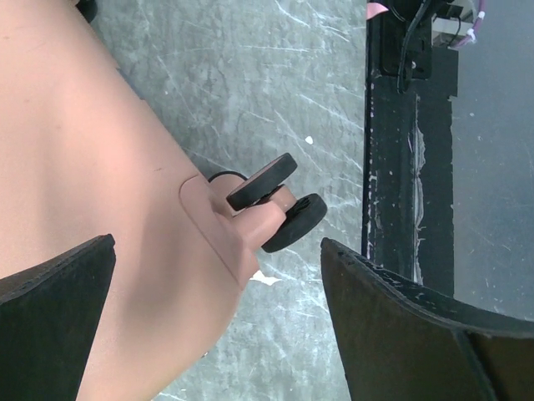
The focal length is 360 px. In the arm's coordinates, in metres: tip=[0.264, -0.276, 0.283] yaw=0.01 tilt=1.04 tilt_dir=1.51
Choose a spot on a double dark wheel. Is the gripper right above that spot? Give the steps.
Double dark wheel: pixel (252, 194)
Where the gripper would land: (208, 247)
Offset right in the picture ≈ 0.027 m
Offset up in the picture ≈ 0.035 m
Picture right, in the arm's axes = (cos(yaw), sin(yaw)) = (cos(0.01), sin(0.01)) = (1.000, 0.010)
Picture up, in the arm's axes = (-sin(yaw), cos(yaw)) = (-0.010, 1.000)
Move = offset right * picture right + offset up * picture up = 0.027 * (1.000, 0.010) + 0.035 * (-0.010, 1.000) = (0.027, 0.035) m
Target = tip + move = (0.264, -0.276) + (0.027, 0.035) = (0.291, -0.241) m
Distance to move = sqrt(0.027^2 + 0.035^2) = 0.044 m
Lined up (within 0.02 m)? 0.044 >= 0.02, so no
